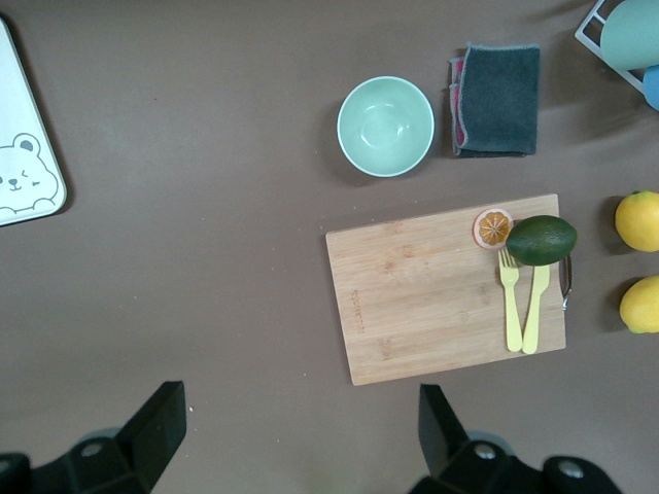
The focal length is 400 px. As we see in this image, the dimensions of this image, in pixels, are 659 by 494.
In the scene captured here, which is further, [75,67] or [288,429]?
[288,429]

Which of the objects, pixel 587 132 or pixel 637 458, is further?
pixel 637 458

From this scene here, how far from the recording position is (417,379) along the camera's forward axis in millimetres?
616

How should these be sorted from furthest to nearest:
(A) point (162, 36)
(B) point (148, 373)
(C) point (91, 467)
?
(B) point (148, 373), (A) point (162, 36), (C) point (91, 467)

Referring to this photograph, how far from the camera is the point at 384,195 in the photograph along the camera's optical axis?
1.836 feet

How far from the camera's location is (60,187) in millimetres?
549

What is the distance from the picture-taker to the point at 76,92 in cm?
52.9

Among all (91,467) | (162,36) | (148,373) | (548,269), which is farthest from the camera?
(148,373)

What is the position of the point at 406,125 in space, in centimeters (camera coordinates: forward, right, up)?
(52.1, 9.7, 16.2)

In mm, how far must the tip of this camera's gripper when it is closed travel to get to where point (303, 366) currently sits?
464

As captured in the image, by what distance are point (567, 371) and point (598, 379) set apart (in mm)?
53

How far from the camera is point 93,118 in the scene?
53.6 centimetres

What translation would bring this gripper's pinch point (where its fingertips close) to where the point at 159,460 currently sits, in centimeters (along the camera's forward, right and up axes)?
(-3.6, -4.5, -0.9)

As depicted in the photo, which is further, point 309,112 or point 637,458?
point 637,458

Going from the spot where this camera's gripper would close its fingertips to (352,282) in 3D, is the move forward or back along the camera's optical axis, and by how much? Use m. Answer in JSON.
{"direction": "forward", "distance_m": 0.407}

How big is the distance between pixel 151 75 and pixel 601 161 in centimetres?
62.7

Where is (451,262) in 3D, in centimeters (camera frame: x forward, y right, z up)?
(56.7, 17.0, -2.0)

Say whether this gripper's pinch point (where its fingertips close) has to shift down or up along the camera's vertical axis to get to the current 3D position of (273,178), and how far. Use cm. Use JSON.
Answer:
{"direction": "up", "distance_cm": 15.7}

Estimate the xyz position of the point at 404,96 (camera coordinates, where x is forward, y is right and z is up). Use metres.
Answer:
(0.499, 0.091, 0.192)

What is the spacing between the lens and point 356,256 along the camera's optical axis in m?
0.563

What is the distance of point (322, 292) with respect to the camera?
58.7 cm

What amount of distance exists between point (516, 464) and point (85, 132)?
0.620m

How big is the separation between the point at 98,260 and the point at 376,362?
1.426ft

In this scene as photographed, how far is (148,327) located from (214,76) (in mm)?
374

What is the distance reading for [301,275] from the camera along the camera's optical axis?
1.908 ft

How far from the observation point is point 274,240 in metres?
0.571

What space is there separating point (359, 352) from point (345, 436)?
154 mm
